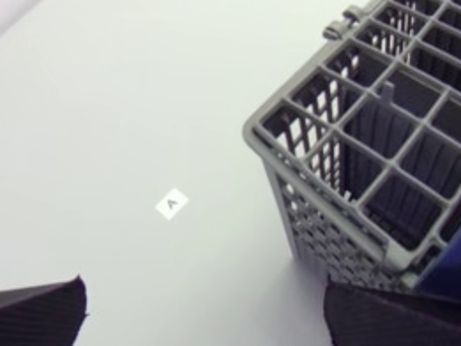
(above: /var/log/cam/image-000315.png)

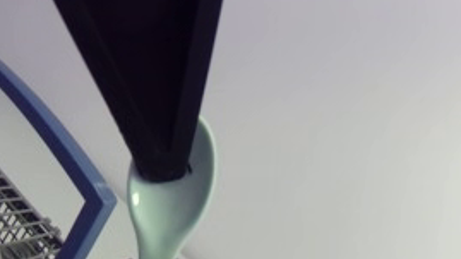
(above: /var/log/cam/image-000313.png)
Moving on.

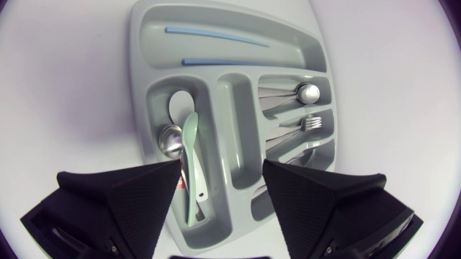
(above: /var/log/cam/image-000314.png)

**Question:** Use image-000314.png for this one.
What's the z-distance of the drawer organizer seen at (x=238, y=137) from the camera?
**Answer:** The depth is 0.201 metres.

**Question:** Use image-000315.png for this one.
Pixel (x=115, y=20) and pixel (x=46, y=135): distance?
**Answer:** It's about 0.142 metres.

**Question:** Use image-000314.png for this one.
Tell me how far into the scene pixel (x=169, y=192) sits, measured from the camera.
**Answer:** It's about 0.093 metres away.

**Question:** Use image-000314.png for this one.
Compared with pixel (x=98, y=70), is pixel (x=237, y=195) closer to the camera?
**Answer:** Nope.

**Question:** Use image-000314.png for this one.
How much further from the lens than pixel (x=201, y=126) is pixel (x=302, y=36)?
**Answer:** 0.087 metres, approximately.

